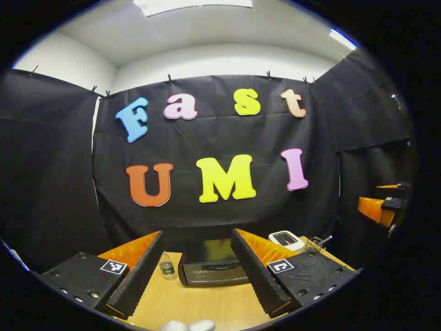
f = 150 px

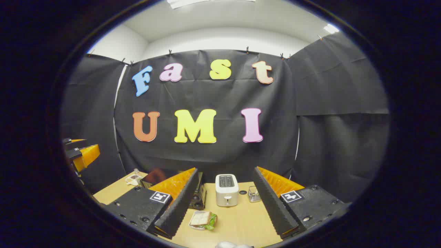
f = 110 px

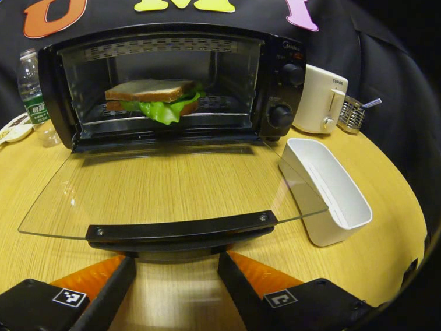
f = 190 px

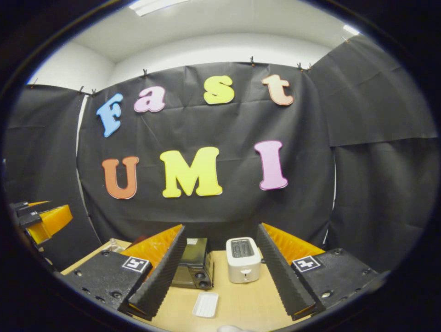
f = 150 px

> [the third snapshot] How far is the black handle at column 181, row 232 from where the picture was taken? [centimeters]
10.9 cm
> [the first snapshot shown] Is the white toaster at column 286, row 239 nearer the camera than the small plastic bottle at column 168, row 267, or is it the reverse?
The small plastic bottle
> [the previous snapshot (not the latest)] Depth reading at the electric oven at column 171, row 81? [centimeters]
23.6 cm
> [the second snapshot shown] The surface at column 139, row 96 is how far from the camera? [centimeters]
86.6 cm
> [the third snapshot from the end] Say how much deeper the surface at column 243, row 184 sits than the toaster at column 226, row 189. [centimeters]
24.0 cm
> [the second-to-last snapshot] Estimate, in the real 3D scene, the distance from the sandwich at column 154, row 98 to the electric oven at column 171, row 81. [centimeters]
6.2 cm
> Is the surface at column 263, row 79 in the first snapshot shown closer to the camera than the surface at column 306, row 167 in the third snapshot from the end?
No
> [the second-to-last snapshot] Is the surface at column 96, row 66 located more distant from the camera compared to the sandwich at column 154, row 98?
Yes
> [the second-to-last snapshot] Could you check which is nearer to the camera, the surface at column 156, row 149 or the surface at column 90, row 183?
The surface at column 90, row 183
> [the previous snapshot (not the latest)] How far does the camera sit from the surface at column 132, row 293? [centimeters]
10.0 cm
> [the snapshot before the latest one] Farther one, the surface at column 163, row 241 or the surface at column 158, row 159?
The surface at column 158, row 159
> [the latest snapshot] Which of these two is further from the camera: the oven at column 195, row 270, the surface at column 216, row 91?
The surface at column 216, row 91
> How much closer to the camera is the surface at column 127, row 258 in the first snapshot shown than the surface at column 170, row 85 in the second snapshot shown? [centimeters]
82.6 cm
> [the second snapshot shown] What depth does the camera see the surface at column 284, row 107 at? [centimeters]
86.7 cm
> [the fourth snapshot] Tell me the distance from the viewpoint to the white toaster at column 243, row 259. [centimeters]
41.8 cm
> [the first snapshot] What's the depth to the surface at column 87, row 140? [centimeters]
63.9 cm
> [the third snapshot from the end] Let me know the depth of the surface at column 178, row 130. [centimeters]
89.9 cm
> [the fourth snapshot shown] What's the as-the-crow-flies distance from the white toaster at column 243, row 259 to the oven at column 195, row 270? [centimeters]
17.2 cm
